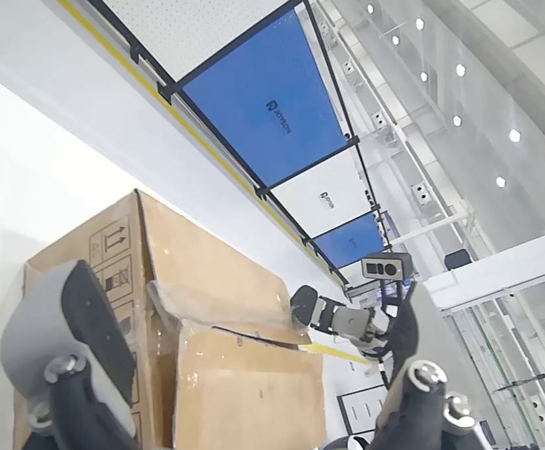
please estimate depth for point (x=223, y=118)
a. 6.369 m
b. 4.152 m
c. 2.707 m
c. 2.707 m
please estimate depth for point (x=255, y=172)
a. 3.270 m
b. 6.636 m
a. 3.270 m
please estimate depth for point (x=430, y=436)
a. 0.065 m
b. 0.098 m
a. 0.065 m
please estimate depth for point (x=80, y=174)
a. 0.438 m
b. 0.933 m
a. 0.438 m
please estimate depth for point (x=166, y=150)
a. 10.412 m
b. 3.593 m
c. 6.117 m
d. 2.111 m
d. 2.111 m
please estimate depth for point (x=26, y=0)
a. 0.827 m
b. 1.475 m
b. 1.475 m
